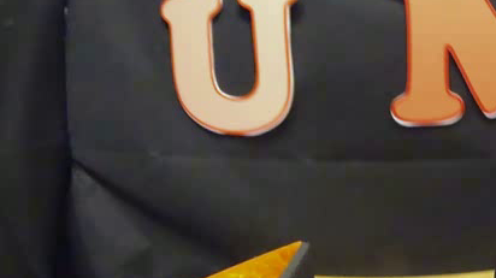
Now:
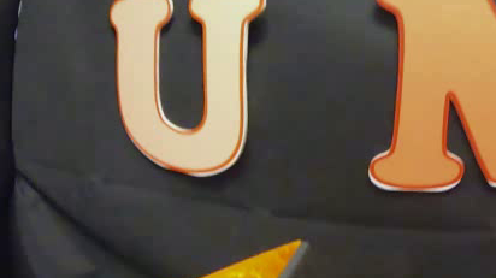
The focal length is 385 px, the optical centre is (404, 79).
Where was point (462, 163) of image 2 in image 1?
[462, 99]
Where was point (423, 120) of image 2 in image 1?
[429, 68]
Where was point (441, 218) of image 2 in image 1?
[452, 147]
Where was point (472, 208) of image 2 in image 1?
[475, 137]
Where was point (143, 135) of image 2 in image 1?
[200, 108]
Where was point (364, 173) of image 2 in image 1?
[388, 113]
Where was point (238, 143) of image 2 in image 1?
[287, 102]
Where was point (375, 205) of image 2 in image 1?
[399, 140]
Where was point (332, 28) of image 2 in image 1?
[355, 5]
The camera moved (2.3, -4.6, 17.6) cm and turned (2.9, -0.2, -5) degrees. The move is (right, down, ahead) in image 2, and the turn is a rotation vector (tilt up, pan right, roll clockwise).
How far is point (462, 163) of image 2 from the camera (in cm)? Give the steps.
In image 1: (462, 99)
Lens distortion: too large to triangulate
Depth ≈ 51.6 cm
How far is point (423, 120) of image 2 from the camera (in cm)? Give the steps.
In image 1: (429, 68)
Lens distortion: too large to triangulate
Depth ≈ 51.6 cm
